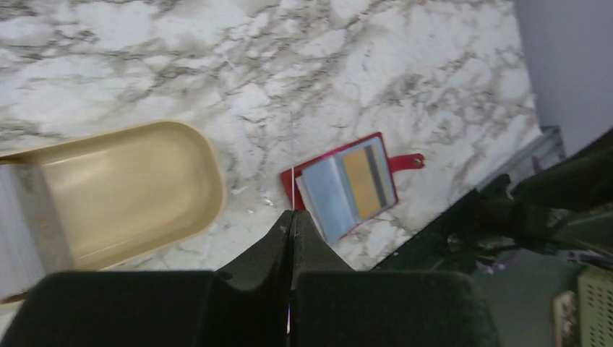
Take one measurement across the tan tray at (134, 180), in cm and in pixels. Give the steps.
Physical span ≈ 10.5 cm
Edges: (104, 134), (130, 257)
Span in pixels = √((130 - 104)² + (257 - 134)²) = 126 px
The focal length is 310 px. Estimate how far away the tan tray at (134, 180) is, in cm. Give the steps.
Depth = focal length × physical span / span in pixels = 310 × 10.5 / 126 = 25.8 cm
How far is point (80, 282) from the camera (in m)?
0.033
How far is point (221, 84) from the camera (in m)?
0.319
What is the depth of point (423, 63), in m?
0.463
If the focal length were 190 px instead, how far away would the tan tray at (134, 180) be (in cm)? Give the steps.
Depth = focal length × physical span / span in pixels = 190 × 10.5 / 126 = 15.8 cm
